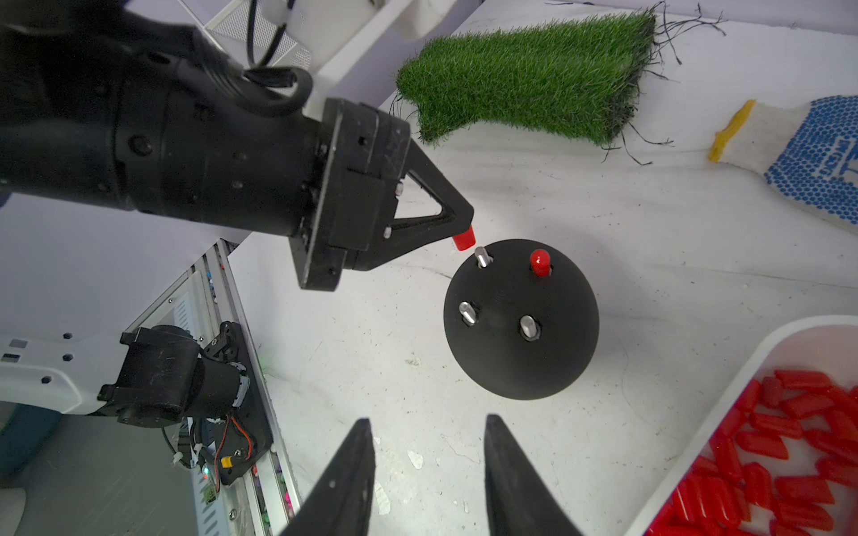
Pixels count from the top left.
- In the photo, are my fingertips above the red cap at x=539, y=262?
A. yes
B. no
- B.
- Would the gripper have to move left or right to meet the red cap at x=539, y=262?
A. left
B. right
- B.
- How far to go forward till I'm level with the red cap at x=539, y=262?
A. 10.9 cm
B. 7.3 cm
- A.
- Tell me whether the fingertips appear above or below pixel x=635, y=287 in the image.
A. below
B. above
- A.
